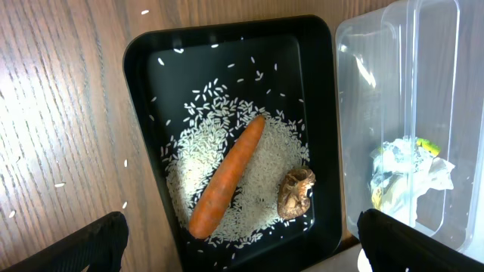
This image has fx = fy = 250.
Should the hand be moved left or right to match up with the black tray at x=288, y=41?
Right

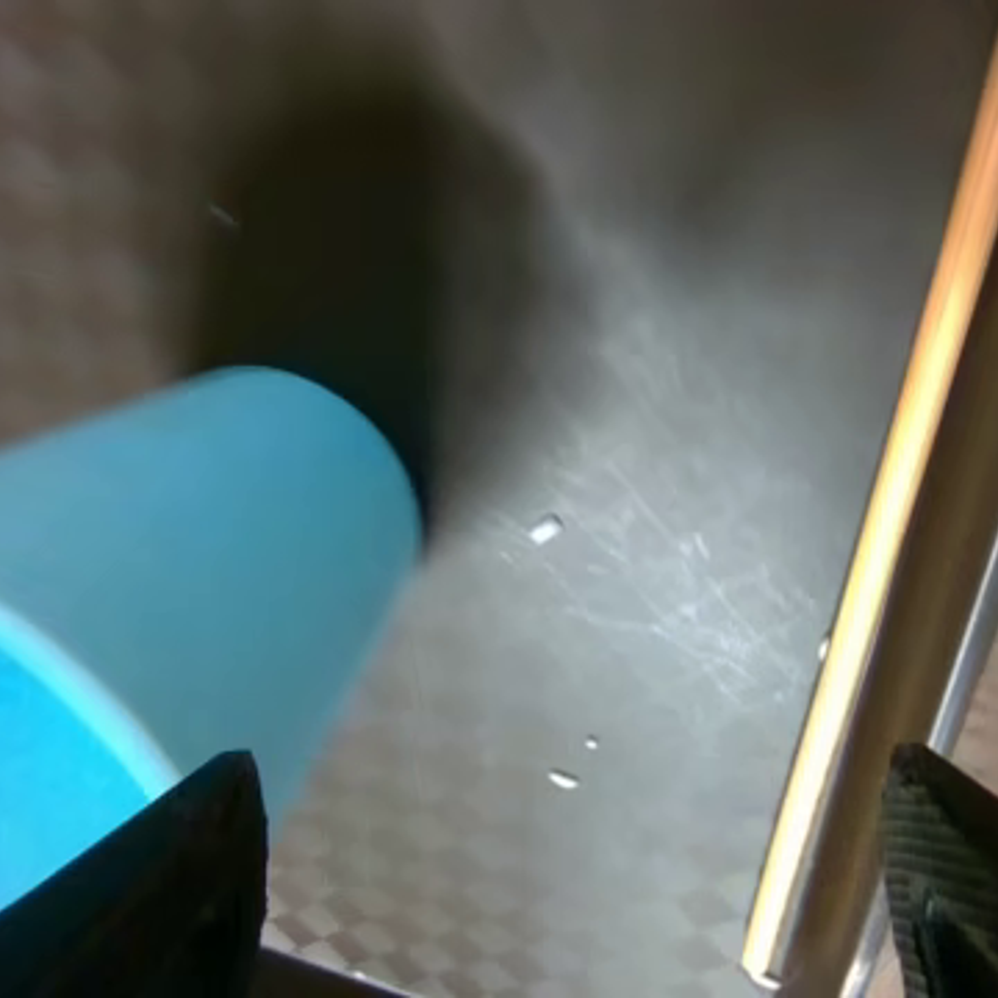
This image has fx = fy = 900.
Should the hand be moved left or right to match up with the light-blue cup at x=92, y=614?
Left

